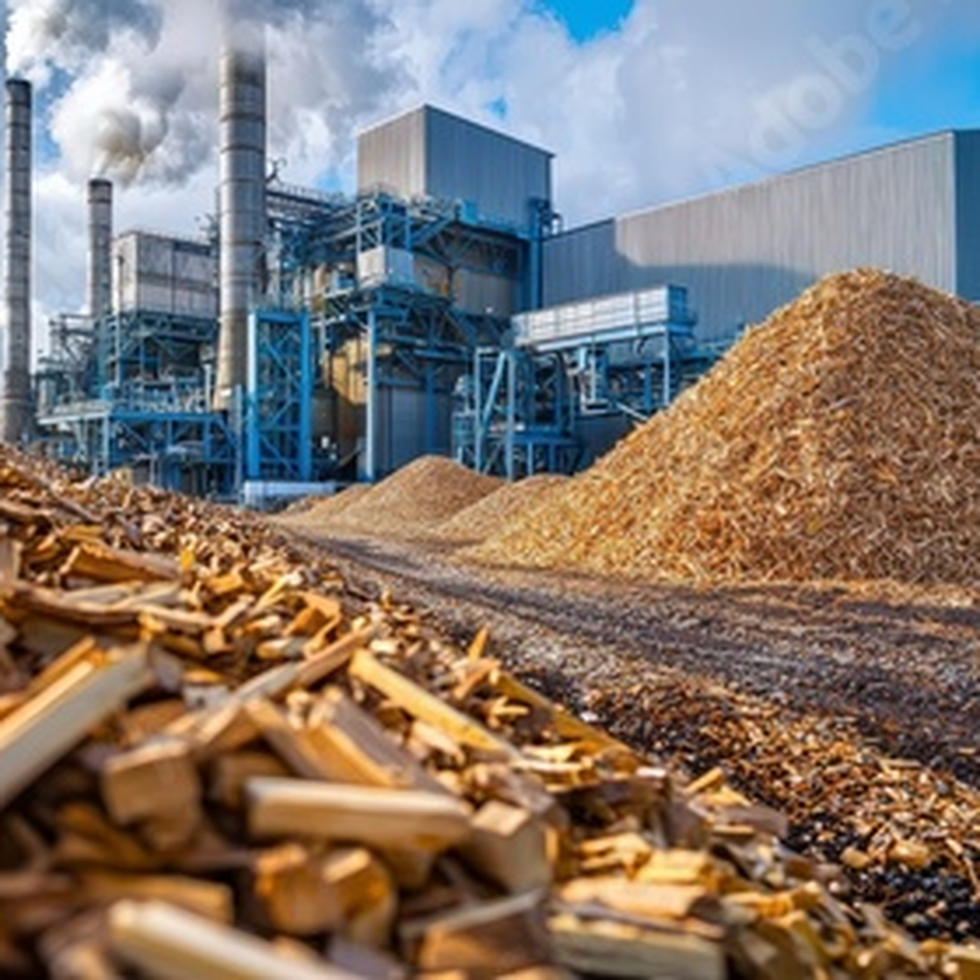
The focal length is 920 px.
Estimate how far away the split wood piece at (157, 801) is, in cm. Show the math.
Edges: (163, 736), (163, 851)
Physical size ~ 19.8 cm
Apparent size = 851 - 736 = 115 px
Distance = focal length * physical size / apparent size = 920 * 19.8 / 115 = 158.4 cm
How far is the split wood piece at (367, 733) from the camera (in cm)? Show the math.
Edges: (324, 691), (444, 792)
Physical size ~ 34.1 cm
Apparent size = sqrt((444 - 324)**2 + (792 - 691)**2) = 157 px
Distance = focal length * physical size / apparent size = 920 * 34.1 / 157 = 199.8 cm
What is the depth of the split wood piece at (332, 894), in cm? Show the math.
Edges: (251, 882), (396, 901)
Physical size ~ 24.1 cm
Apparent size = sqrt((396 - 251)**2 + (901 - 882)**2) = 146 px
Distance = focal length * physical size / apparent size = 920 * 24.1 / 146 = 151.9 cm
